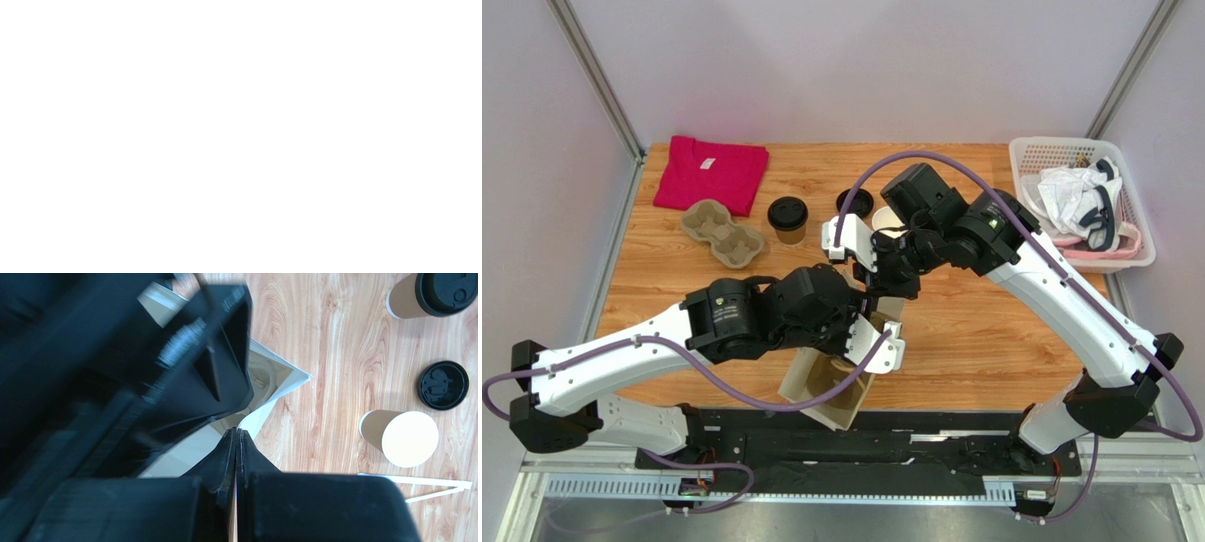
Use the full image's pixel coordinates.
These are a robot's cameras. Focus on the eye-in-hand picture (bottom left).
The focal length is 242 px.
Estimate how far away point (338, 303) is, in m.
0.421
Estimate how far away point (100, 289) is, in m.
0.057
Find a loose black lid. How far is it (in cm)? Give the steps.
Pixel: (444, 385)
Opposite edges: (435, 362), (450, 409)
Size in the image = sqrt((450 - 435)^2 + (409 - 362)^2) = 49 px
Actual size: about 8.9 cm
Distance from the camera = focal length * actual size / size in the image = 242 * 8.9 / 49 = 44.0 cm
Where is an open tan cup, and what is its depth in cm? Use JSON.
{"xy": [401, 438], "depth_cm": 36.8}
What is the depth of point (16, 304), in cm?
5.1
